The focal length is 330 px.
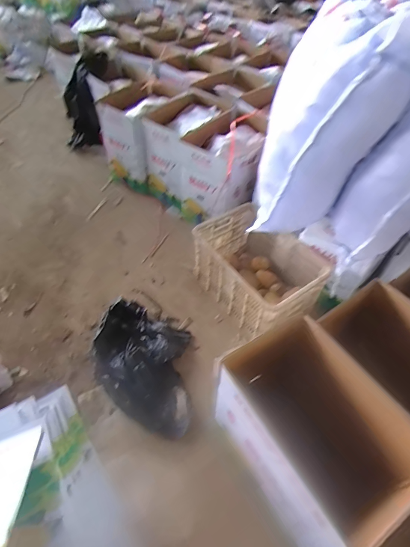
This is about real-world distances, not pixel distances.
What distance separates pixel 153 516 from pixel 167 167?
155.5cm

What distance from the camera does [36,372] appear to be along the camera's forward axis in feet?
4.147

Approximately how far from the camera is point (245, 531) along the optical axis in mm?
1270

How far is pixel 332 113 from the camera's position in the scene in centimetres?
82.6

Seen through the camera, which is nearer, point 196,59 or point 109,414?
point 109,414

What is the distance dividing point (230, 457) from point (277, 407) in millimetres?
434

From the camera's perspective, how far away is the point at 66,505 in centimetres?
85.7

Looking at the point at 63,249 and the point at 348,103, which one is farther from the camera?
the point at 63,249

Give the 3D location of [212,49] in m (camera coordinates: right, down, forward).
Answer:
(0.049, -1.571, 2.336)

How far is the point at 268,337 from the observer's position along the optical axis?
1050mm

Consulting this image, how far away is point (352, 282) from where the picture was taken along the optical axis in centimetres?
136.2

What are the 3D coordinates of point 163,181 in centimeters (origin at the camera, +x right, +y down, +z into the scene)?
(-23.0, -50.6, 182.9)

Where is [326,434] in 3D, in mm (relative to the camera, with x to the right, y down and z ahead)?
(343, 454, 946)

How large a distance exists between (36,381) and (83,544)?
58.9 cm

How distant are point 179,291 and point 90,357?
507 millimetres

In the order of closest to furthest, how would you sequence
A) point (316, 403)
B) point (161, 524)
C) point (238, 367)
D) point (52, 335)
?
point (316, 403) < point (238, 367) < point (161, 524) < point (52, 335)

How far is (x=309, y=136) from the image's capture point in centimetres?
87.7

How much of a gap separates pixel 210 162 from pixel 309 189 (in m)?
0.678

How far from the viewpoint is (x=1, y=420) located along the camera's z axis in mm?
943

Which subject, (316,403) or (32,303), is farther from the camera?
(32,303)

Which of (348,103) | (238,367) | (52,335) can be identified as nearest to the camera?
(348,103)

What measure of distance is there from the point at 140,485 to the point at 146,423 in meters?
0.211

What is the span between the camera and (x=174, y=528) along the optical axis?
123.6 centimetres
